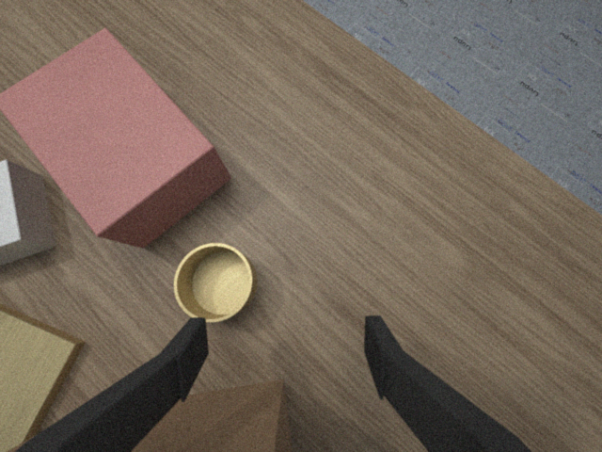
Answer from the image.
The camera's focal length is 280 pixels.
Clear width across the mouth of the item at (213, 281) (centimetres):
4.8
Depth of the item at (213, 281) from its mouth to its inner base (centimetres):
2.8
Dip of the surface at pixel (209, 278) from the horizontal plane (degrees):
0
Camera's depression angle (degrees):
77
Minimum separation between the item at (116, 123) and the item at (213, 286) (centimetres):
3.8
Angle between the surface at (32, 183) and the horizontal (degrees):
90
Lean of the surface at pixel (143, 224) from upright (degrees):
0
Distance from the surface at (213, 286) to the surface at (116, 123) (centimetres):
13.0
